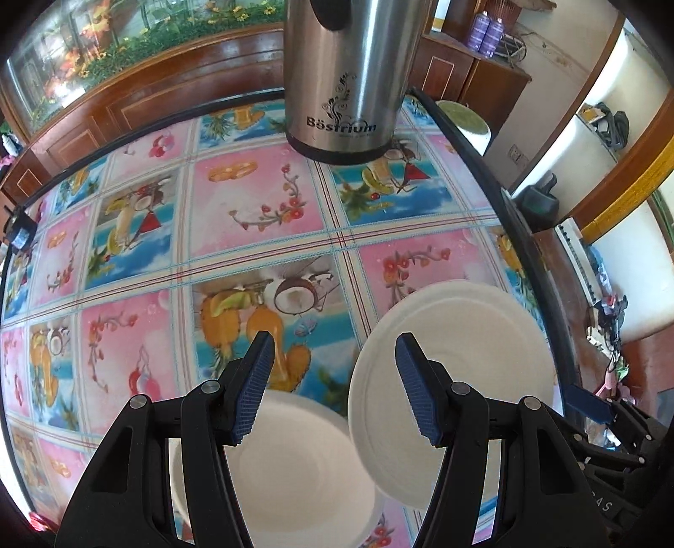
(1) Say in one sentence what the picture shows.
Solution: The picture shows a black gripper above two white dishes on a table with a brightly patterned cover, with a metal container behind them.
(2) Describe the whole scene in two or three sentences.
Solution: A black two-fingered gripper reaches over a table covered with a colorful patterned cloth showing fruit, berries and pink and blue squares. Two round white dishes lie near the gripper, and a stainless steel container with a black base stands farther back. Wooden furniture, a pale wall and assorted household items are visible in the background.
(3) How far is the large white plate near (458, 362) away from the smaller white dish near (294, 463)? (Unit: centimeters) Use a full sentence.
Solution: Going straight from the large white plate near (458, 362) to the smaller white dish near (294, 463) covers 14.0 cm.
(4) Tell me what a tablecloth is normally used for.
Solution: It is used to cover and protect a table and make it look nicer.
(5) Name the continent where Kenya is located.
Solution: Kenya is located in Africa.
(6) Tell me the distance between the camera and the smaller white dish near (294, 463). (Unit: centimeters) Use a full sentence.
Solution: In this image, the depth of the smaller white dish near (294, 463) is roughly 14.4 cm.
